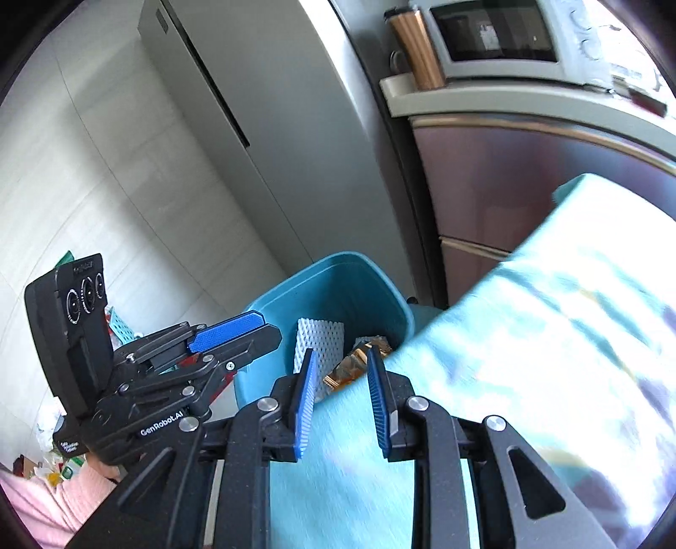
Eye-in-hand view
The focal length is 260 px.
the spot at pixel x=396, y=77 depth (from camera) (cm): 39.6
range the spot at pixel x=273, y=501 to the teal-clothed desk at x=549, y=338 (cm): 19.6
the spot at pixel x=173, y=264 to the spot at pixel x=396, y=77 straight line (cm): 115.5
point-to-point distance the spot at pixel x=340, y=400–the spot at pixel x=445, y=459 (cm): 10.5
